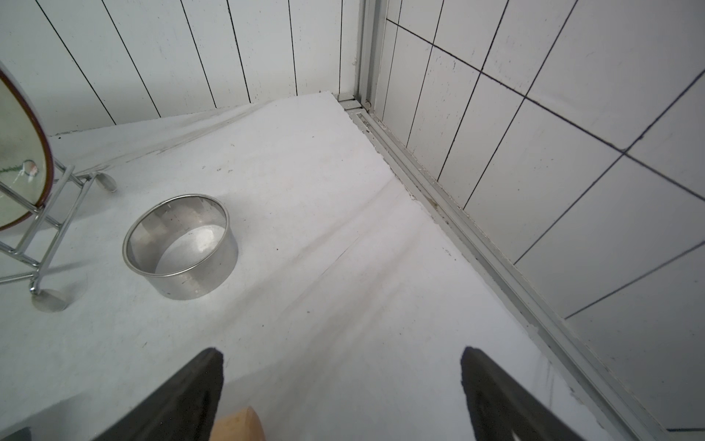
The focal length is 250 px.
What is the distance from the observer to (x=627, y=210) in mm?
178

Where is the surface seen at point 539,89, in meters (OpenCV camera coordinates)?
(0.167, -0.106, 0.212)

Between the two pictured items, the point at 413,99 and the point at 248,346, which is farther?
the point at 413,99

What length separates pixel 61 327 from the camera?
17.1 centimetres

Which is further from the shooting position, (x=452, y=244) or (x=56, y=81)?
(x=56, y=81)

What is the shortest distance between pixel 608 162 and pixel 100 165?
495mm

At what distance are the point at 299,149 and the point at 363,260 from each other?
0.581 ft

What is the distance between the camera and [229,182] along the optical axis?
27.4 centimetres

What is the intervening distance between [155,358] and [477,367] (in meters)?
0.190

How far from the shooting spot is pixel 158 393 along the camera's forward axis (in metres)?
0.071

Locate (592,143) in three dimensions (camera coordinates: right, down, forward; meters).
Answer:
(0.188, -0.056, 0.188)

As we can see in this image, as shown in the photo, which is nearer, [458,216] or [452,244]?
[452,244]

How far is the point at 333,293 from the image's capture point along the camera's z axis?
0.196 metres

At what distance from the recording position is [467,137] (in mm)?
290

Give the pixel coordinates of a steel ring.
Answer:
(179,246)

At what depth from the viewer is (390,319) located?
0.184m

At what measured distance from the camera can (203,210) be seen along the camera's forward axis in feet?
0.712

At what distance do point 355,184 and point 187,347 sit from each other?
8.09 inches
